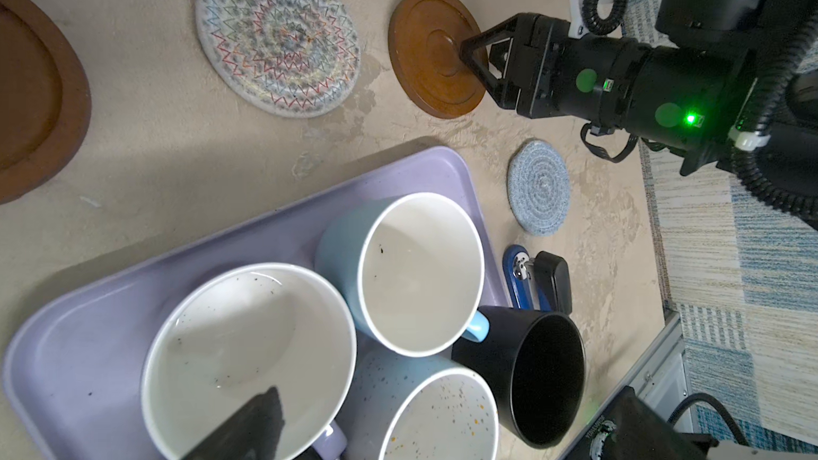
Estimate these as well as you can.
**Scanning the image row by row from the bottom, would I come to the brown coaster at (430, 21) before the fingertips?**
no

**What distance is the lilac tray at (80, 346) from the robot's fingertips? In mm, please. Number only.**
211

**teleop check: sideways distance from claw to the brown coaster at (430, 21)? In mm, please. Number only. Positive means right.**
-11

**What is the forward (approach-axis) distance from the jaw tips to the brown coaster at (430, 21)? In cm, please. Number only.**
30.0

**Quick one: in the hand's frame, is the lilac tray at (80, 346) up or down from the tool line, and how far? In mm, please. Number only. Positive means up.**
-54

